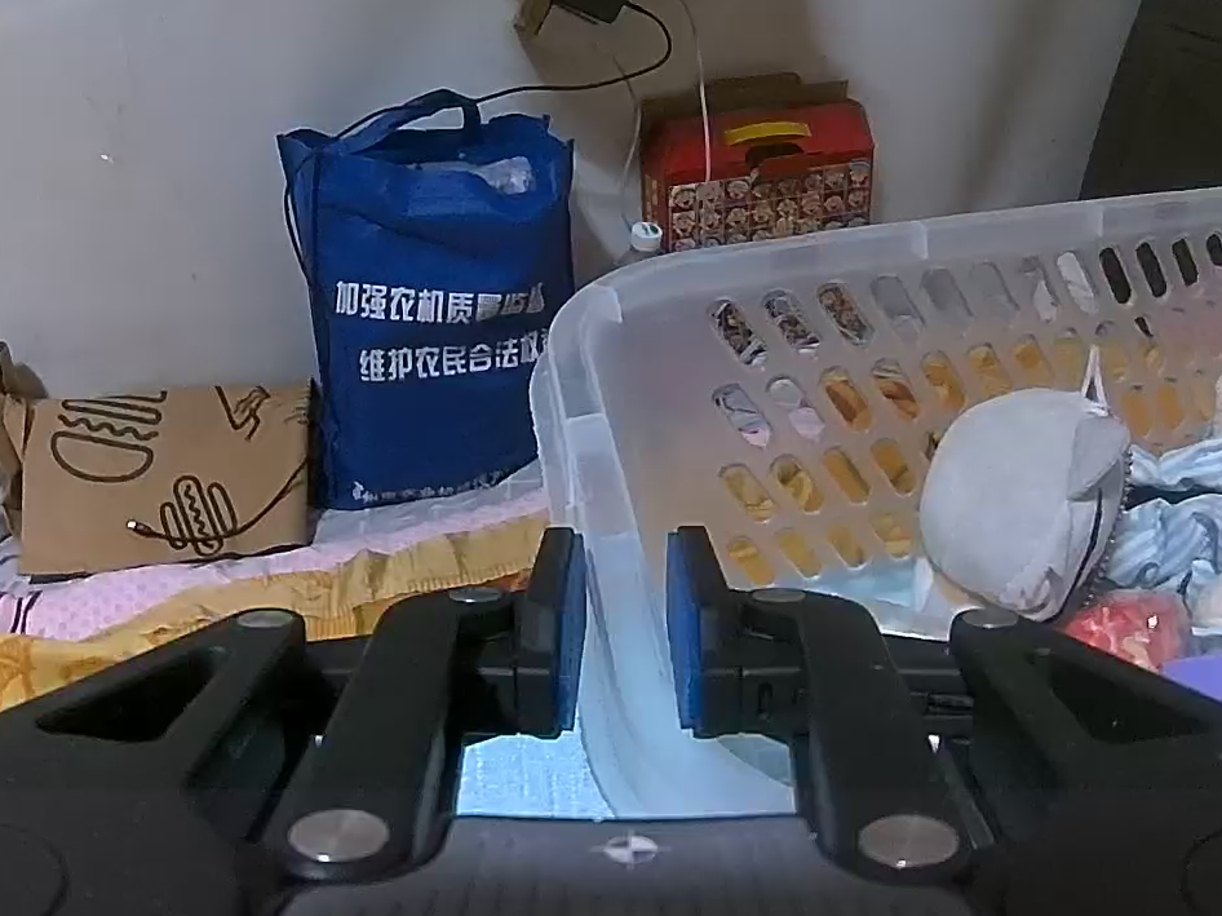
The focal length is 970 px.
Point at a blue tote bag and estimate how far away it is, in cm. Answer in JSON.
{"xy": [426, 319], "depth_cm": 83.8}
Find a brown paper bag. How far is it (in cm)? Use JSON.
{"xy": [154, 473], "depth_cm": 86.0}
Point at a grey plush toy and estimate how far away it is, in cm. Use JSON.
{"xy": [1023, 500], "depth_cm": 23.5}
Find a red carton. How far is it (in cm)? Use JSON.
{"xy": [757, 175], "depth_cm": 102.3}
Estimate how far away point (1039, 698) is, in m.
0.071
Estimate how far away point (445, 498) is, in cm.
89.2
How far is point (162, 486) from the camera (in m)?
0.852
